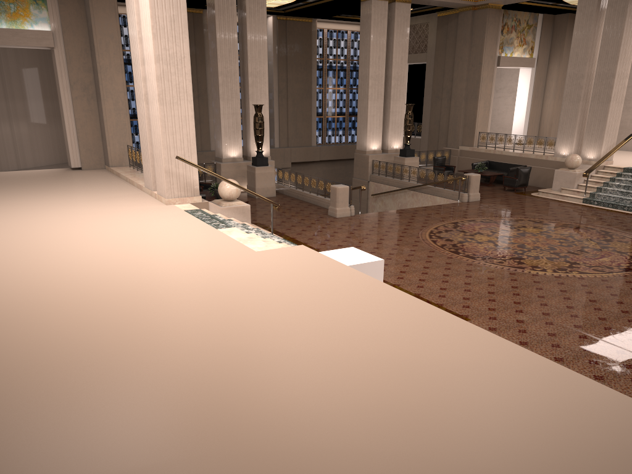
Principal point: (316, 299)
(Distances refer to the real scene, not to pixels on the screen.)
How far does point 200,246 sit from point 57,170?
10.2 metres

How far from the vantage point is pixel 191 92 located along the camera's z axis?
34.7 feet

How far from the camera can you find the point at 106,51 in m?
14.7

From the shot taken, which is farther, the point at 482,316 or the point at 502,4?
the point at 502,4

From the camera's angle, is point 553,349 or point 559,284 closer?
point 553,349

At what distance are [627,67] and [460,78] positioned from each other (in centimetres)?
672

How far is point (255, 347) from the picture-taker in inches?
190

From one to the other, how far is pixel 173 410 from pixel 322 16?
80.7 feet

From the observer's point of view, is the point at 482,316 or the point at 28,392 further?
the point at 482,316

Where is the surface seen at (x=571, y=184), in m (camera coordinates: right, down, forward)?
(8.22, -3.68, 17.47)

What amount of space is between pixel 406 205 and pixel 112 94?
10.0 meters

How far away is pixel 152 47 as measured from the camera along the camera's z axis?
9988 millimetres

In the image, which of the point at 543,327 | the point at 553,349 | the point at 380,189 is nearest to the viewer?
the point at 553,349

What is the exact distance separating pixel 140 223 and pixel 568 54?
2195cm

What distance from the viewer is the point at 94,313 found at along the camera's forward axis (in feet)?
18.3

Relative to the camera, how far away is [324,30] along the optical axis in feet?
85.5

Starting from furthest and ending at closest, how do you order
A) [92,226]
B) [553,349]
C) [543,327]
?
[92,226]
[543,327]
[553,349]

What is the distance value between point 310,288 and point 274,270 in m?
0.82

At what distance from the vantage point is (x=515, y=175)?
749 inches

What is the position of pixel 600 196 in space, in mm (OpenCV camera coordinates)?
(8652, -3131, 16553)

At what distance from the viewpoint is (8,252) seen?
25.2 ft

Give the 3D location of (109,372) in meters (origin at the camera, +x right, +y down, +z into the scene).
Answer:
(-1.67, 0.59, 4.39)

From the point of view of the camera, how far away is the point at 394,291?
245 inches
